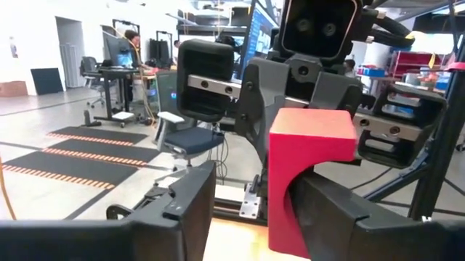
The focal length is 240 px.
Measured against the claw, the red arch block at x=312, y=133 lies right.
